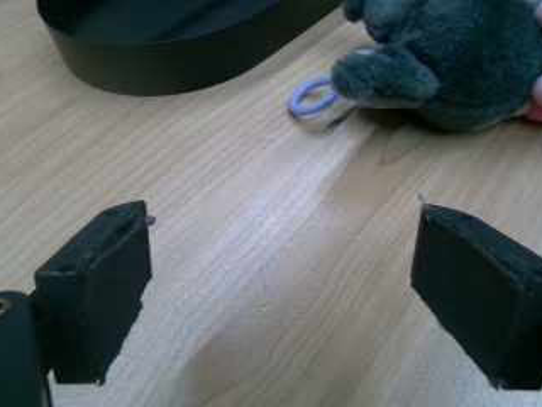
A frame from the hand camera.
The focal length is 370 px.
[INFO] true distance the spot at (485, 66) to the spot at (468, 316) (cm): 10.9
[INFO] lens-to-spot at (468, 316) distance (cm): 7.8
[INFO] line length the spot at (92, 312) to the spot at (359, 375) (cm): 8.5
[INFO] the spot at (500, 19) vs the spot at (92, 312) nearer: spot at (92, 312)
